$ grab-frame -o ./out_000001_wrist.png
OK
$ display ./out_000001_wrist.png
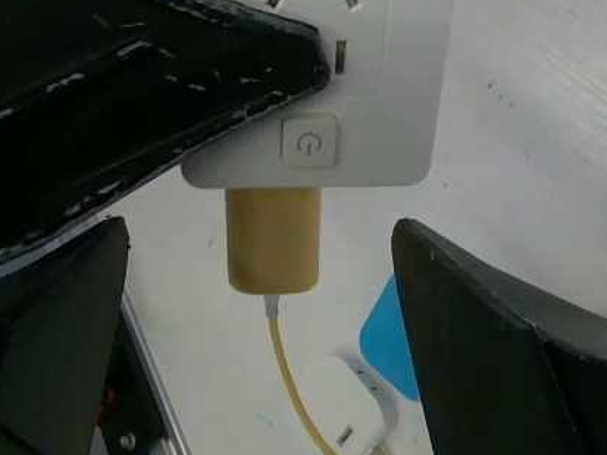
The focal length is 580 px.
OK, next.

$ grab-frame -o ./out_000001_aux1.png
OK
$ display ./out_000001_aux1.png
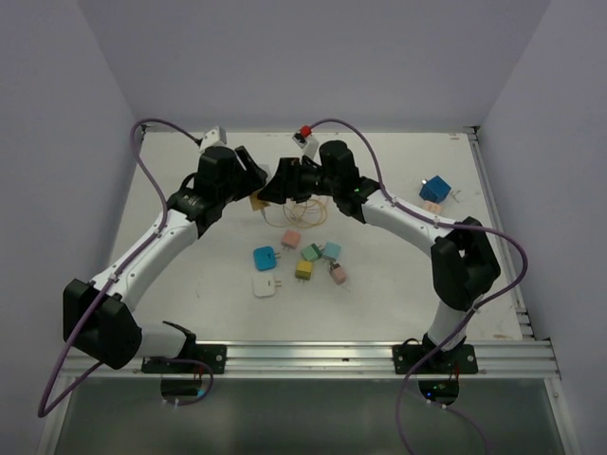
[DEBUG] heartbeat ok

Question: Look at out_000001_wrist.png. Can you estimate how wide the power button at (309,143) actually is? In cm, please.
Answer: 1.2 centimeters

